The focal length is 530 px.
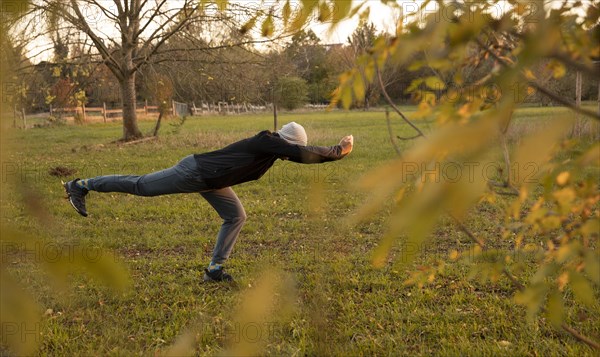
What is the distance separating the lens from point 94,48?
16.3 meters

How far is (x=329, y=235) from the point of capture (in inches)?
250

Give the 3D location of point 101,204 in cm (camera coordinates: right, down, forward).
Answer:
(-309, 40, 823)

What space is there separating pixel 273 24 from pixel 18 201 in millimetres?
924

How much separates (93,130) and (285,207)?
21790 millimetres

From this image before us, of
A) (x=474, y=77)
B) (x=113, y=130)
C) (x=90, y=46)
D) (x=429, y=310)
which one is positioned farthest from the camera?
(x=113, y=130)

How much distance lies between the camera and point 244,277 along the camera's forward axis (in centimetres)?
497

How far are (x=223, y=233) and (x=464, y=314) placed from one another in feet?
7.18

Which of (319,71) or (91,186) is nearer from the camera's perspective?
(91,186)

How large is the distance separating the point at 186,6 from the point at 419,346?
40.9 feet

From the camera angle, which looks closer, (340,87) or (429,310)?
(340,87)

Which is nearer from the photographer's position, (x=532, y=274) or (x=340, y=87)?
(x=340, y=87)

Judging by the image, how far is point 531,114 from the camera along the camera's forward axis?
82.3 feet

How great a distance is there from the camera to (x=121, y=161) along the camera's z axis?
1325cm

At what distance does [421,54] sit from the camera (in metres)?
1.24

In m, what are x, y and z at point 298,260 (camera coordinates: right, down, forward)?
(-0.02, 0.83, 5.38)

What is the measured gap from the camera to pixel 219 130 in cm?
2373

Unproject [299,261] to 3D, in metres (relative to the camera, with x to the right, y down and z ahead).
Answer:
(-0.01, 0.84, 5.35)

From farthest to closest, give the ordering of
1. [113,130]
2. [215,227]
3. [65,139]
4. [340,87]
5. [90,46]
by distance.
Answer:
[113,130], [65,139], [90,46], [215,227], [340,87]

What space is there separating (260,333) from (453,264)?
4.64 meters

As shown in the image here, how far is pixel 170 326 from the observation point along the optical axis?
12.8ft

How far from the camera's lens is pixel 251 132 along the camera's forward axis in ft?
68.9

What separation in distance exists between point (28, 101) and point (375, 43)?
3.08ft
